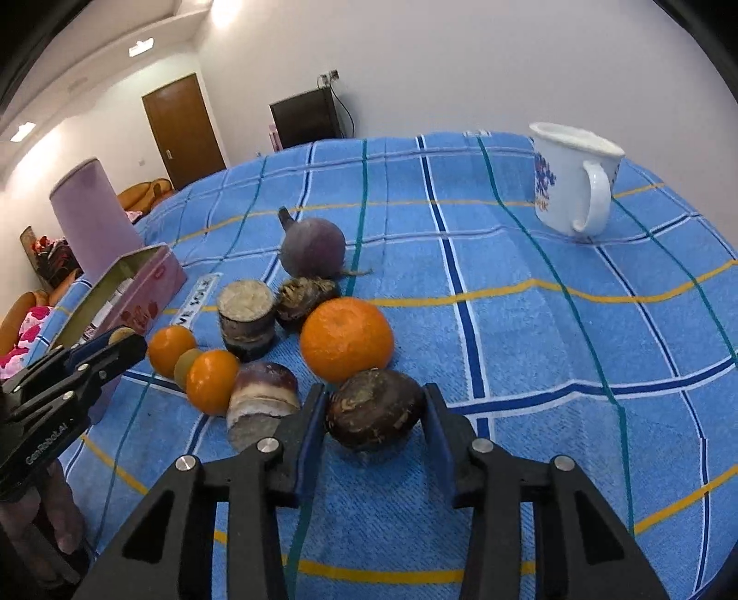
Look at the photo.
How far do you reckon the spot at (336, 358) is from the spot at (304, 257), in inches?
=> approx 3.5 in
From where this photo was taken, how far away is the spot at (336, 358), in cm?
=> Close to 13.1 cm.
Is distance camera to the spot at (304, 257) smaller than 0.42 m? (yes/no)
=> Yes.
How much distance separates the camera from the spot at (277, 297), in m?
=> Its depth is about 0.172 m.
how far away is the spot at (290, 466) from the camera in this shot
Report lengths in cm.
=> Close to 7.0 cm.
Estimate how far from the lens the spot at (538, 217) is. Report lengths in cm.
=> Its depth is about 24.3 cm.
